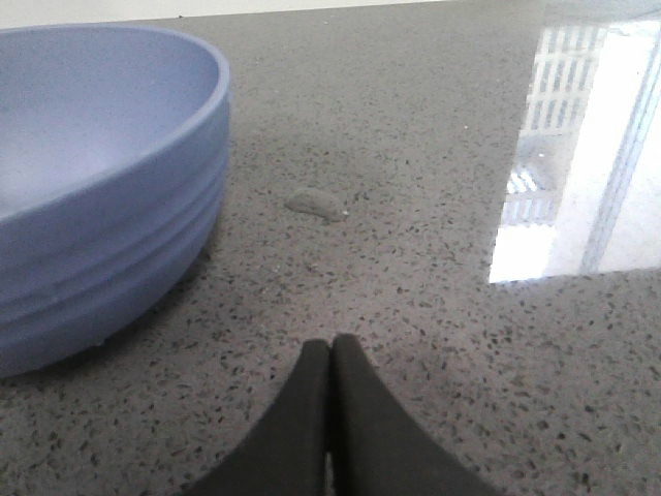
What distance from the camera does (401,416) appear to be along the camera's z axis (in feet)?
0.264

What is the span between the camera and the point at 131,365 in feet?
0.525

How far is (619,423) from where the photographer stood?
139mm

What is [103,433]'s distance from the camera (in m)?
0.142

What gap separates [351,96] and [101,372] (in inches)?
9.08

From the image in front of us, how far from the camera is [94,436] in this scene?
0.141 m

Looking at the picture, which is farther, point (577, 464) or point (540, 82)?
point (540, 82)

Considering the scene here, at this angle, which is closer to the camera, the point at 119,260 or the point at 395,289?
the point at 119,260

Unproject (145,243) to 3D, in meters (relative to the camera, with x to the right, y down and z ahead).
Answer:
(-0.048, 0.002, 0.128)

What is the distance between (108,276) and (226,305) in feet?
0.198

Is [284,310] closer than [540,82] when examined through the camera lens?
Yes

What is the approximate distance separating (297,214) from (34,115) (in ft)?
0.416

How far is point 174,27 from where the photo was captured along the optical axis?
0.469m

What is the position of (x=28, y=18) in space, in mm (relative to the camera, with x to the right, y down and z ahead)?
(-296, -212, 493)

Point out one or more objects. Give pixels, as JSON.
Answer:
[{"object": "periwinkle ribbed bowl", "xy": [94, 176]}]

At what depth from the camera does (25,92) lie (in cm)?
22.1

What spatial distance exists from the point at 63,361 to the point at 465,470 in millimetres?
140

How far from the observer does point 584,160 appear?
0.253 meters
